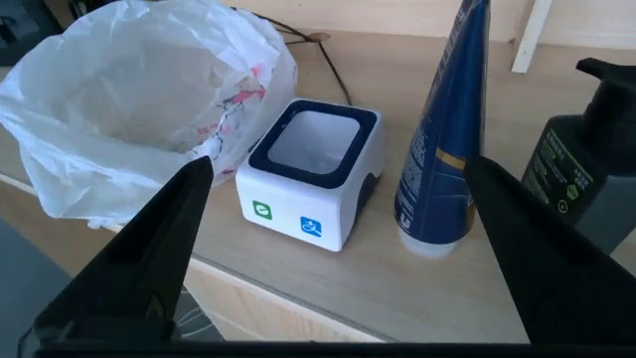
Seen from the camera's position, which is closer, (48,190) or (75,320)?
(75,320)

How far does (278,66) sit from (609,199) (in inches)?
13.05

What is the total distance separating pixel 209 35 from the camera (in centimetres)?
45.9

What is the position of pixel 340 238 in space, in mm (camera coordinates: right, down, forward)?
(21, 44, 252)

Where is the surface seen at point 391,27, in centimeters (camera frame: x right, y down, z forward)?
(14.1, -27.7, 57.8)

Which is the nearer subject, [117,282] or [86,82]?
[117,282]

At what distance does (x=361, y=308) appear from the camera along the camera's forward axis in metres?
0.234

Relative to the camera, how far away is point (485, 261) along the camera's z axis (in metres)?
0.247

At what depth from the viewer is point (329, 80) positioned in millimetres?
486

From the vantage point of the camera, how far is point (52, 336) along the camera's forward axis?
0.194 feet

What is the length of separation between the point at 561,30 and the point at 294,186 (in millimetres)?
488

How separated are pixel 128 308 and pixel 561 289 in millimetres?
98

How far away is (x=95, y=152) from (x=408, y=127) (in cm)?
33.7

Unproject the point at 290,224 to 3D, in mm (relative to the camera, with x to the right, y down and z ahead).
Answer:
(-18, 35, 267)

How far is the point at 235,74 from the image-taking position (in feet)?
1.597

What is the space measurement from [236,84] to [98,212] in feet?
0.902

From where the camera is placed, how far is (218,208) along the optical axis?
31.8cm

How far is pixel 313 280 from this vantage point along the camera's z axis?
25.3 cm

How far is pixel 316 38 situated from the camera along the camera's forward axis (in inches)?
23.82

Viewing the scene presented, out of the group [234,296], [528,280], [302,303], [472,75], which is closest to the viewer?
[528,280]

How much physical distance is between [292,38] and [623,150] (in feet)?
1.820

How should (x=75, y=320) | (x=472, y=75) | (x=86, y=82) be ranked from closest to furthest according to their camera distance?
(x=75, y=320) < (x=472, y=75) < (x=86, y=82)
